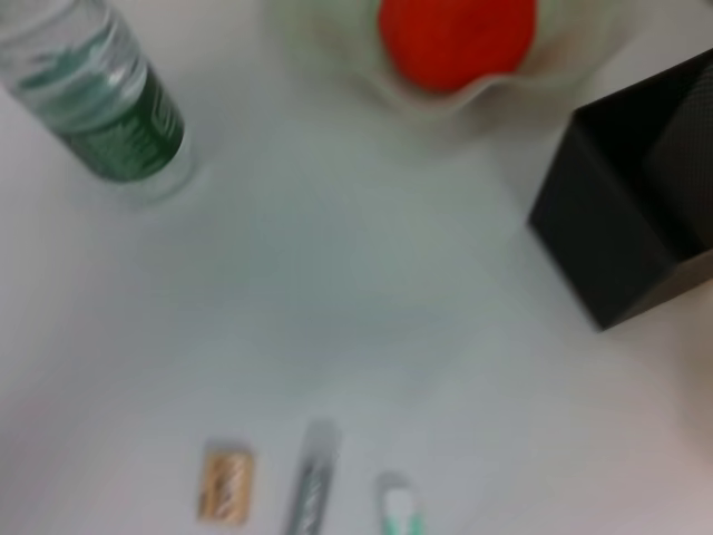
Which of point <626, 229> and point <504, 292> is at the front, depth-wise? Tell me briefly.
=> Comparing point <626, 229> with point <504, 292>, the nearer to the camera is point <626, 229>.
What depth does the camera see point <682, 57> at? Tell me briefly.
=> In camera coordinates, point <682, 57> has a depth of 0.396 m.
At what distance from the camera does point <210, 22> appear? Tell me briefly.
=> The estimated depth of point <210, 22> from the camera is 0.430 m.
How far away does point <487, 285> sit from the point where this was shot? Tell me briefly.
=> Relative to the camera, point <487, 285> sits at a depth of 0.355 m.
Report the depth value at point <544, 320>. Tell me briefly.
=> The range from the camera to point <544, 320> is 0.346 m.
